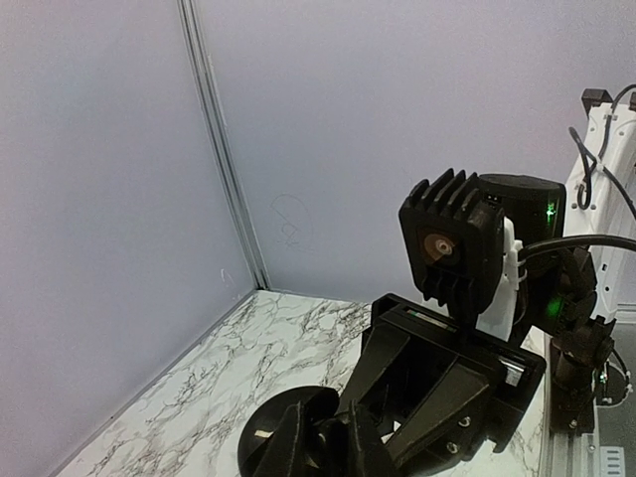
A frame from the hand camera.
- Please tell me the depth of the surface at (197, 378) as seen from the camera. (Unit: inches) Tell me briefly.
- From where the picture was taken, the surface at (197, 378) is about 24.1 inches away.
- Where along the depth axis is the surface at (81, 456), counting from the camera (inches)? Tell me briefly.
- Along the camera's viewing axis, the surface at (81, 456) is 17.0 inches out.
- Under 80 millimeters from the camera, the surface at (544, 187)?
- No
